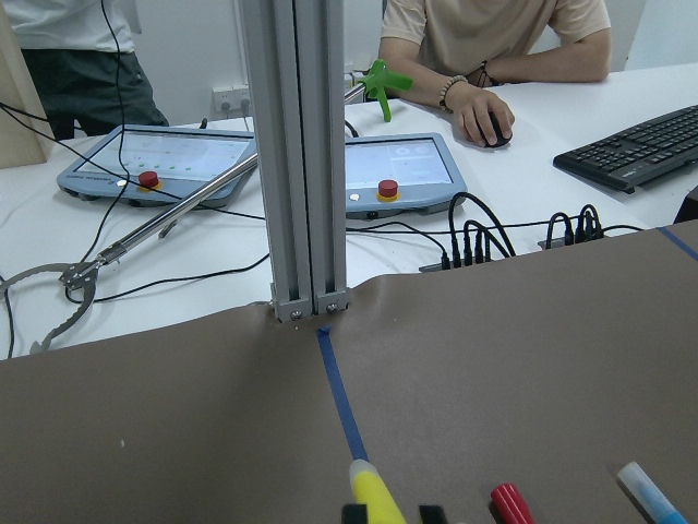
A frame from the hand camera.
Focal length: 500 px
1. Which is nearer to us in this shot, the point at (15, 233) or the point at (143, 295)?
the point at (143, 295)
2. Could you estimate how far the point at (276, 277) is from the camera? Answer in cm.
42.0 centimetres
3. Check whether the distance from the camera to the point at (85, 64) is below 90 centimetres. Reply YES or NO.
NO
4. How far into the scene is the point at (450, 94), counting from the camera? Answer in cm.
103.6 centimetres
5. Which is nearer to the camera, would you say: the point at (681, 323) or the point at (309, 92)?
the point at (309, 92)
6. Please give distance of the point at (85, 64) from the point at (450, 94). Answer in cm.
85.1 centimetres
7. If I drew a straight line from the point at (15, 233) to the point at (276, 277), how long would it be? Answer in cm.
55.4 centimetres
